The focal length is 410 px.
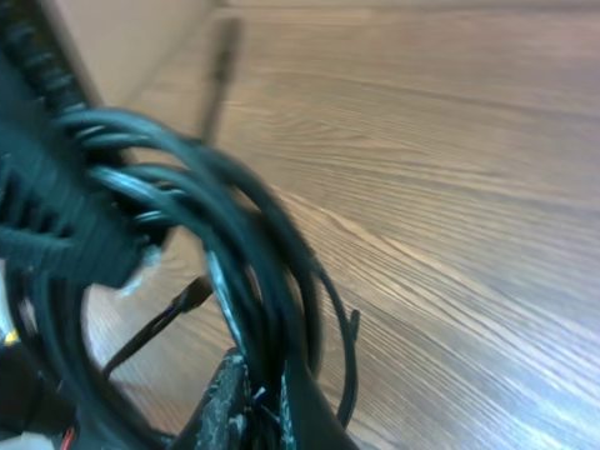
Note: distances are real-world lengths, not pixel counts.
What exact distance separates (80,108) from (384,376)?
36.3cm

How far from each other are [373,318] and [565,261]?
179 millimetres

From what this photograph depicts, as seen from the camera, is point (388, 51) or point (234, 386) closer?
point (234, 386)

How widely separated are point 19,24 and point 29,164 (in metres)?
0.036

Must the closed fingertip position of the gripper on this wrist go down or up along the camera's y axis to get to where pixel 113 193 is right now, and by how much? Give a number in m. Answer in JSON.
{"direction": "up", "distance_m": 0.042}

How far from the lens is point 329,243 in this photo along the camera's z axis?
491 millimetres

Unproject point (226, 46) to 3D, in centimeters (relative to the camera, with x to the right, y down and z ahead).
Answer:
(-16.1, -39.2, 88.1)

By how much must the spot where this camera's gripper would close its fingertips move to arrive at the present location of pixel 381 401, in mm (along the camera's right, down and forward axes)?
(80, 127, 280)

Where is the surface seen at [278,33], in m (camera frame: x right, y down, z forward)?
(-0.045, -0.387, 0.814)

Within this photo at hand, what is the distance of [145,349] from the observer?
1.735 feet

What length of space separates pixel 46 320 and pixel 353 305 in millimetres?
359

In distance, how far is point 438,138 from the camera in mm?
502

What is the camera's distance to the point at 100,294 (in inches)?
24.77

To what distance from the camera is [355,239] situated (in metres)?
0.477

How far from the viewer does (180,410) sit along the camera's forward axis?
1.505 ft

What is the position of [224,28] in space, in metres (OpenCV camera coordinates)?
(-0.178, -0.462, 0.939)

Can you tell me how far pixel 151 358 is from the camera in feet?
1.696

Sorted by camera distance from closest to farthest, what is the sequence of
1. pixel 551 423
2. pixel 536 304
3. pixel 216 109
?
pixel 551 423
pixel 536 304
pixel 216 109

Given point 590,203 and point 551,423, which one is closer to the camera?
point 551,423

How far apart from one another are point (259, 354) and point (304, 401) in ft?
0.067

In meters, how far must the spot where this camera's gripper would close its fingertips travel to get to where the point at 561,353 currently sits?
0.332

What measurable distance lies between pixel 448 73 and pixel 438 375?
15.38 inches

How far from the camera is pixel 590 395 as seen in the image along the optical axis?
316 millimetres

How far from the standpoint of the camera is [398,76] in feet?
1.937

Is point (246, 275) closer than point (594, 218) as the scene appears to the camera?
Yes

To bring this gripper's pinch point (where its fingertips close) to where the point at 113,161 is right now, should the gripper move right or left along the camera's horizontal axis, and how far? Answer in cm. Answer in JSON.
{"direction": "left", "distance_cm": 3.8}

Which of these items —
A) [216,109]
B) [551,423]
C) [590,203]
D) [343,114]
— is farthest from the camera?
[216,109]
